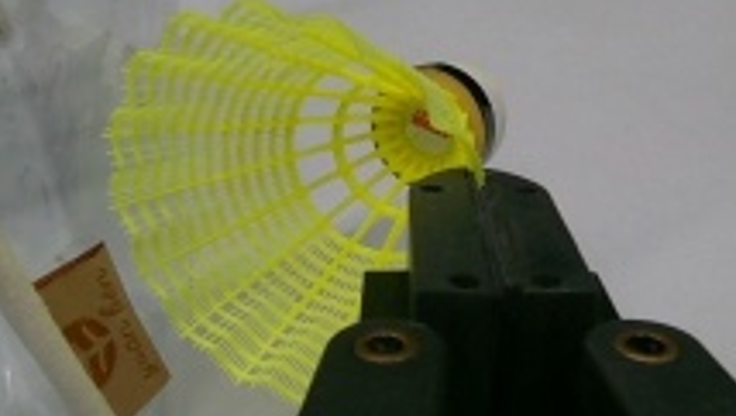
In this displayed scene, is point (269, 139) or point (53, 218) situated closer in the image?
point (269, 139)

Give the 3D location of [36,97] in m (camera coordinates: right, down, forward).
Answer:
(-0.113, -0.037, 0.265)

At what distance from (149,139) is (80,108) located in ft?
0.46

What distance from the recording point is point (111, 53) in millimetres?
288

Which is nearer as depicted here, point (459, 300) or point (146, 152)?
point (459, 300)

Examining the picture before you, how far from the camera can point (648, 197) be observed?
8.47 inches

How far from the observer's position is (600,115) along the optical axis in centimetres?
24.8

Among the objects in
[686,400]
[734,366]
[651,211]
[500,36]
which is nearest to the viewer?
[686,400]

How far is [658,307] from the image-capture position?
0.18 meters

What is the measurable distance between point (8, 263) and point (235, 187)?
42 millimetres

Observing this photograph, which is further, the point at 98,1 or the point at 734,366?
the point at 98,1

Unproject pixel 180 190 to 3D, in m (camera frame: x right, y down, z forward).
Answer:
(-0.033, -0.003, 0.138)

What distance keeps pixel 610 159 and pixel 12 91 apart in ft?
0.67

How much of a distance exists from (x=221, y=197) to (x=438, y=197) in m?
0.05

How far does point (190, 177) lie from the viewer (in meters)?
0.14

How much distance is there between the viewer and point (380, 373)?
0.226 feet

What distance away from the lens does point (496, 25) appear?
29.7 cm

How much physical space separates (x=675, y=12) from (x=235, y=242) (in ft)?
0.79

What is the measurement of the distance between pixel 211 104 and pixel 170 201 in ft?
0.06

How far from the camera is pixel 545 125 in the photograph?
0.801 feet

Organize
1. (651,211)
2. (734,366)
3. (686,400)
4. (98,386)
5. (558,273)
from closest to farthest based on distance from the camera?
(686,400), (558,273), (98,386), (734,366), (651,211)

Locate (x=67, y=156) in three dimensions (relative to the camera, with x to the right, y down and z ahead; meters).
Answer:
(-0.092, -0.016, 0.238)

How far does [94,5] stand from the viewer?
319mm
